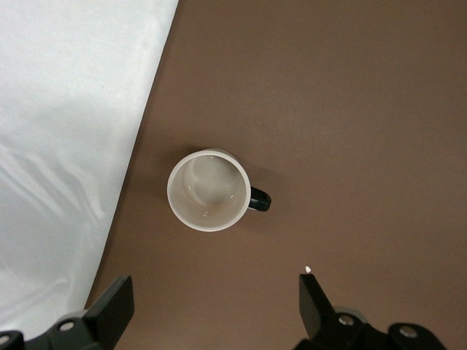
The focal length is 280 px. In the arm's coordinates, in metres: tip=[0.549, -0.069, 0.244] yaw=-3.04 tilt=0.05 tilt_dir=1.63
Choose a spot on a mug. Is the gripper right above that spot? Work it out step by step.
Mug: at (208, 192)
Spot straight below the gripper: (226, 189)
Gap right in the image ≈ -0.026 m
Gap up in the image ≈ -0.003 m
Image right, in the arm's axes = (cos(yaw), sin(yaw)) = (cos(-3.04), sin(-3.04)) = (-0.995, -0.101)
Image up, in the arm's axes = (-sin(yaw), cos(yaw)) = (0.101, -0.995)
Move = gap right × image right + gap up × image up = -0.026 × (-0.995, -0.101) + (-0.003) × (0.101, -0.995) = (0.026, 0.006) m
New position = tip + move = (0.549, -0.069) + (0.026, 0.006) = (0.575, -0.063) m
Length of the move = √(0.026² + 0.006²) = 0.027 m
Lined up (within 0.02 m)? 0.027 ≥ 0.02, so no
